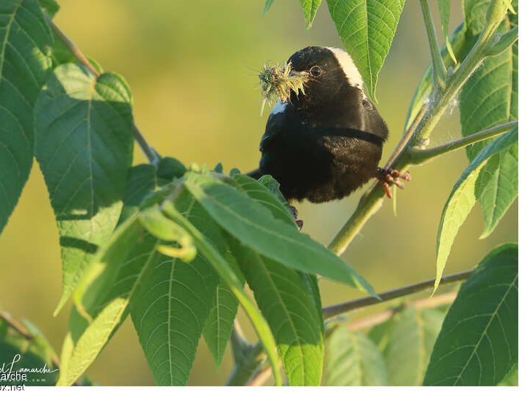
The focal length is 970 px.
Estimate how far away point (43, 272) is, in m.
0.82
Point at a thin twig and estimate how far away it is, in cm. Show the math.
Position in the image: (369, 323)
Edges: (247, 383), (455, 291)
Size in the image = sqrt((455 - 247)^2 + (383 - 291)^2) = 227 px
Real size ≈ 11.9 cm
Depth = focal length * real size / size in the image = 970 * 11.9 / 227 = 50.9 cm
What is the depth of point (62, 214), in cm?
40.3
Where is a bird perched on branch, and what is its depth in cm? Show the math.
Position in the image: (321, 127)
Edges: (299, 50), (340, 197)
Size in the image = sqrt((340 - 299)^2 + (197 - 50)^2) = 153 px
Real size ≈ 8.9 cm
Depth = focal length * real size / size in the image = 970 * 8.9 / 153 = 56.4 cm
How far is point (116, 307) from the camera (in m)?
0.34
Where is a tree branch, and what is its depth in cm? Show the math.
Position in the image: (424, 124)
Edges: (334, 251), (505, 9)
Size in the image = sqrt((505 - 334)^2 + (251 - 9)^2) = 296 px
Real size ≈ 13.2 cm
Depth = focal length * real size / size in the image = 970 * 13.2 / 296 = 43.3 cm
